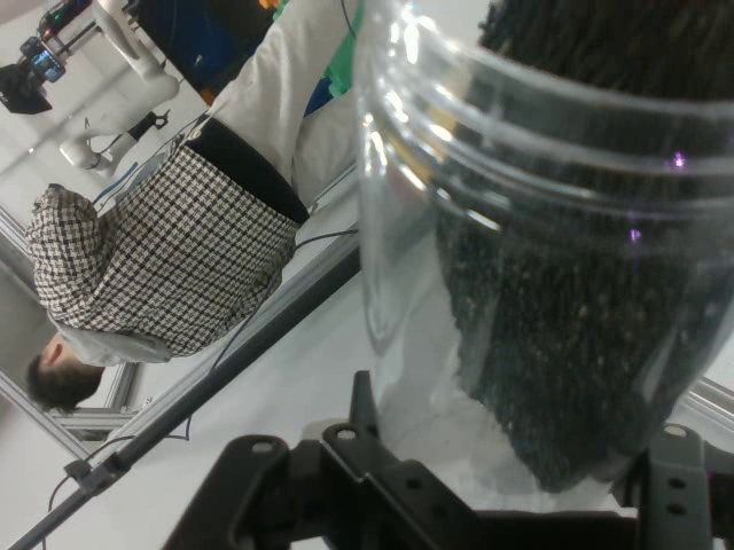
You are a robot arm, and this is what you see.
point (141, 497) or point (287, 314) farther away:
point (141, 497)
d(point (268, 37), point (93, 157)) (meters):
1.43
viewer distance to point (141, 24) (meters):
2.72
